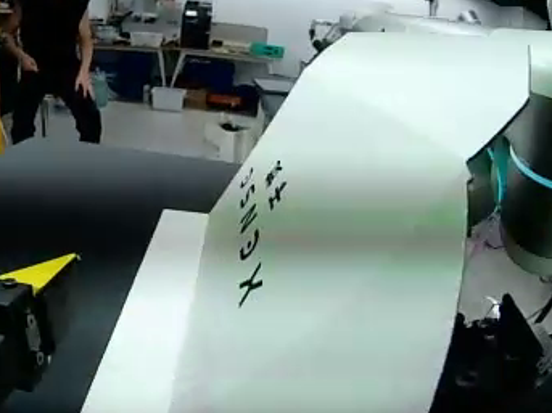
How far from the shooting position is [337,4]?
13.790ft

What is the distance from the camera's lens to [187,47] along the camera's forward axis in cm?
384.4

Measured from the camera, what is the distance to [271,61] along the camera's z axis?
421.1 centimetres

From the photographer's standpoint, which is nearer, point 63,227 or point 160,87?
point 63,227

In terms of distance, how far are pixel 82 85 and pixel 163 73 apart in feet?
8.924

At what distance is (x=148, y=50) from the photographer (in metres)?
3.717

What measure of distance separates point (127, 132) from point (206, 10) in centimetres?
203.0

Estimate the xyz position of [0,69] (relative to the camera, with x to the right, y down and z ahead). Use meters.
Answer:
(-2.866, -1.349, 2.492)

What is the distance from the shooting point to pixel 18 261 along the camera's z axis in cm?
33.3

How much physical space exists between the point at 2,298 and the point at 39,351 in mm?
21

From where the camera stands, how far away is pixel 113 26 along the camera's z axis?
3.819 metres

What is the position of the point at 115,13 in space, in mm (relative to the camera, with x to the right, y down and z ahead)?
(-2224, -2723, 3859)

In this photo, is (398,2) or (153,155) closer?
(153,155)

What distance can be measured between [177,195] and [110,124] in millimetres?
3029

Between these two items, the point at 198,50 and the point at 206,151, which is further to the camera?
the point at 198,50

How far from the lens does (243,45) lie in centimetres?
425.5

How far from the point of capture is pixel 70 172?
0.556 meters

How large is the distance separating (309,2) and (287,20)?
1.424 feet

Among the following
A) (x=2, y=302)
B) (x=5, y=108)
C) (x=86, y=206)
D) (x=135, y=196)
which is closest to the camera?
(x=2, y=302)

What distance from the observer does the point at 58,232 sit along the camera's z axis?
40.5cm

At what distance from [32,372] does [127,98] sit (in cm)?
461.7

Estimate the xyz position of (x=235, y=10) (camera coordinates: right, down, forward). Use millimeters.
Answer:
(-466, -2674, 4087)

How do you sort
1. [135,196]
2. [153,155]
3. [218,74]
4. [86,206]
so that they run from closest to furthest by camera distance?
[86,206], [135,196], [153,155], [218,74]
